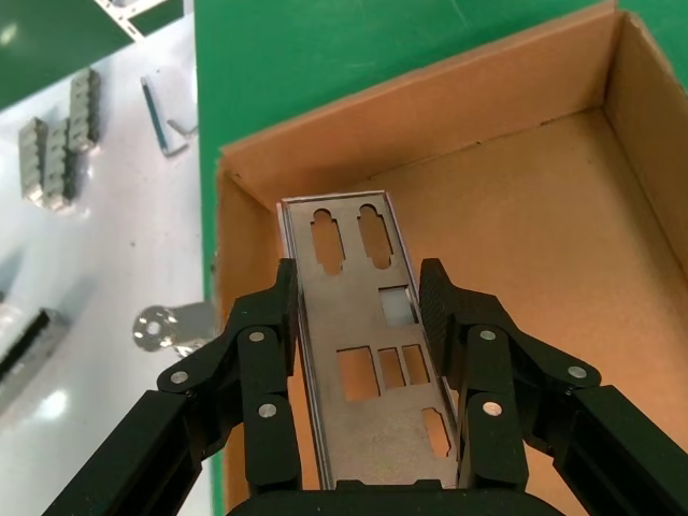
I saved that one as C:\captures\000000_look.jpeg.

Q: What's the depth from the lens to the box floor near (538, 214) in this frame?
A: Around 8.5in.
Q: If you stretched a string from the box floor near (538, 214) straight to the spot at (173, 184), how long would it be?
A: That's roughly 14.2in.
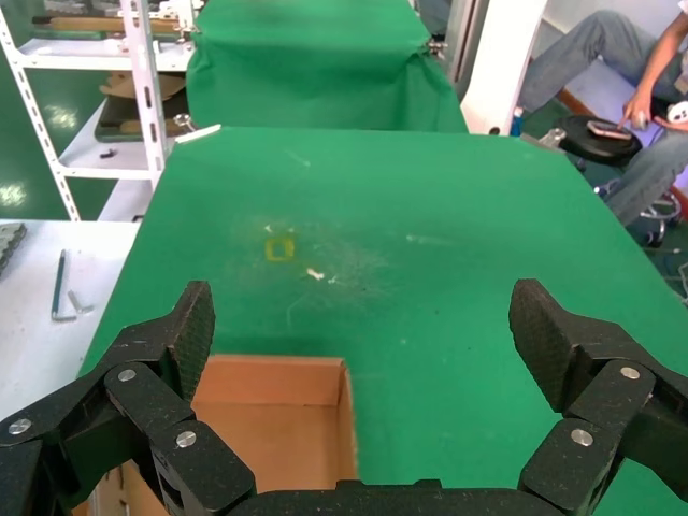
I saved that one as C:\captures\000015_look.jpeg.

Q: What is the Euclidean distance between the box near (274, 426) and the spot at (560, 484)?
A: About 12.3in apart.
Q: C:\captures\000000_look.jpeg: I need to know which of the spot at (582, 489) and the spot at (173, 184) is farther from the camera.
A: It would be the spot at (173, 184).
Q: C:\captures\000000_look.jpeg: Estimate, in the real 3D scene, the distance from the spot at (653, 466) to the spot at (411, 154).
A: ~7.1in
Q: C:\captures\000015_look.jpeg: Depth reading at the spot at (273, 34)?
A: Estimated at 42.6in.
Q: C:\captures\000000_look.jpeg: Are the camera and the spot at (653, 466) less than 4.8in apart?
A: yes
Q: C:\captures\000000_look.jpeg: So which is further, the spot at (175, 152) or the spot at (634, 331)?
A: Looks like the spot at (175, 152).
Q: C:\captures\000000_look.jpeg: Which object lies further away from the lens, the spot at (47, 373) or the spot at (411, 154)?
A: I think the spot at (47, 373).
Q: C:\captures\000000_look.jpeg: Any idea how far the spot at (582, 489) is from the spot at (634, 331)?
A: Best guess: 4.2in.
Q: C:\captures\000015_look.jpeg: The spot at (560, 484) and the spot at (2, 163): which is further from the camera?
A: The spot at (2, 163), by depth.
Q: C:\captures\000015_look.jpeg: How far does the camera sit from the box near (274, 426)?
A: Depth: 14.2in.
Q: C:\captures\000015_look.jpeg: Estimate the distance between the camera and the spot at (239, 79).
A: 44.2in from the camera.
